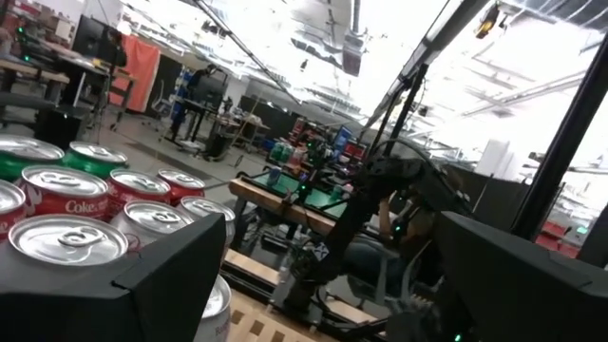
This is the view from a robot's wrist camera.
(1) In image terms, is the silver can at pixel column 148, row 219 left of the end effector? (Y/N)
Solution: Y
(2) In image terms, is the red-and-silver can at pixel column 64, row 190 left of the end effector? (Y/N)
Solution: Y
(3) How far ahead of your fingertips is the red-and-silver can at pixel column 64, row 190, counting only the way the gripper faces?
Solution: 0.10 meters more.
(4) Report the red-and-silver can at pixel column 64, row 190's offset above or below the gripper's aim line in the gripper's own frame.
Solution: It's 0.03 meters down in the gripper's frame.
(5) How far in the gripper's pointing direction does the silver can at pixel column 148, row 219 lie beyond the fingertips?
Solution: Approximately 0.10 meters.
